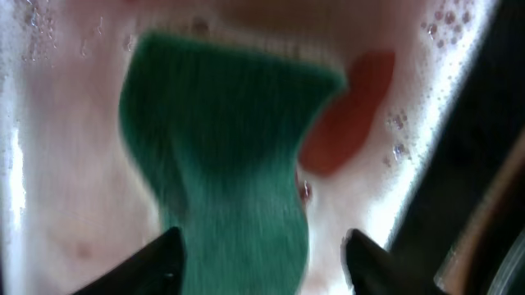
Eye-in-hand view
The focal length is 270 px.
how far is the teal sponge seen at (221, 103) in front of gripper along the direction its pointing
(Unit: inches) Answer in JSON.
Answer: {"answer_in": 0.7}
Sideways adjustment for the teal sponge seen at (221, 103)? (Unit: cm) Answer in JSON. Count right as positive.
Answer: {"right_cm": -1.4}
